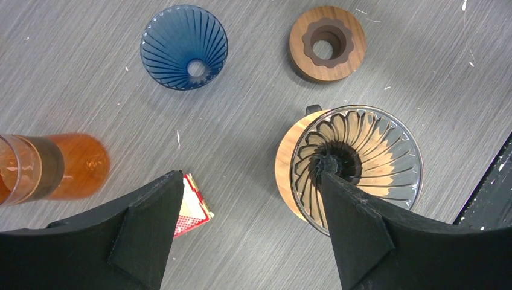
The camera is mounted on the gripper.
**Robot, how far are your fingertips from the blue ribbed cone seen at (183,36)?
A. 47 centimetres B. 181 centimetres C. 24 centimetres D. 92 centimetres**
C. 24 centimetres

